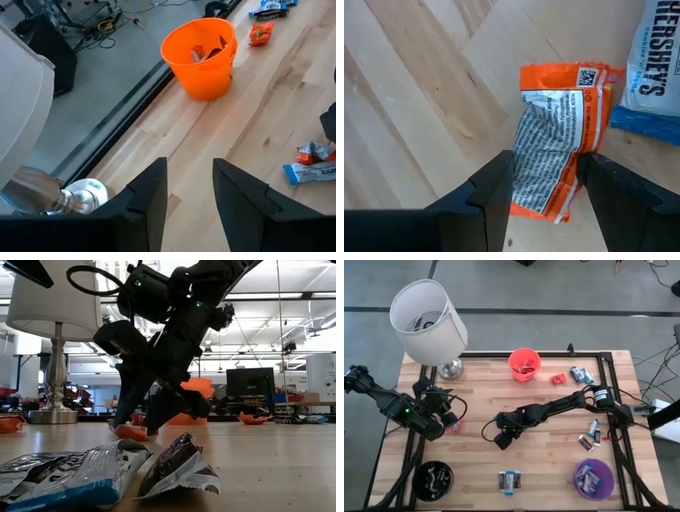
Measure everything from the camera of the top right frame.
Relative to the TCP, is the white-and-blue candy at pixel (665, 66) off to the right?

Yes.

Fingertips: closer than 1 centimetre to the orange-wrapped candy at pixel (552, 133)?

No.

